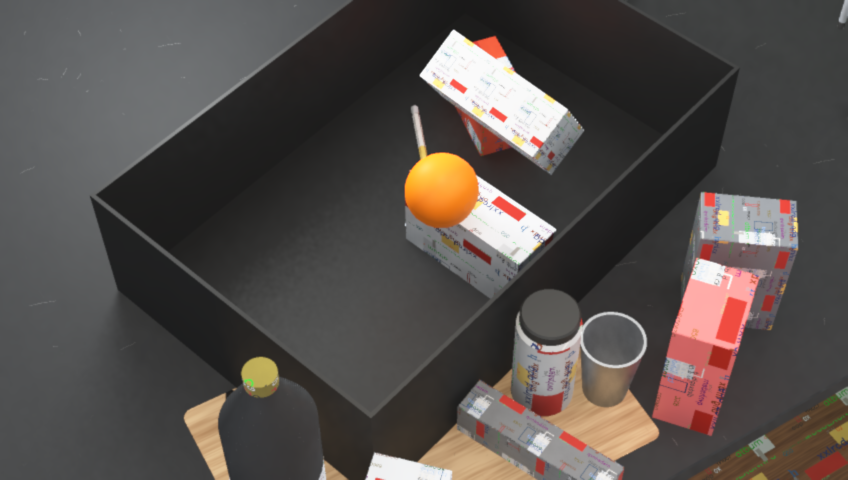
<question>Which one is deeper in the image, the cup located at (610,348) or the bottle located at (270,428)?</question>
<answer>the cup</answer>
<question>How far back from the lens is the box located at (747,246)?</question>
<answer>1.50 m</answer>
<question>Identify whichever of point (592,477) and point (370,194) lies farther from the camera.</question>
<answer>point (370,194)</answer>
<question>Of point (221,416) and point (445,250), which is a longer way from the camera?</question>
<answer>point (445,250)</answer>
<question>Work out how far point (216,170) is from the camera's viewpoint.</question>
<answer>1.66 m</answer>
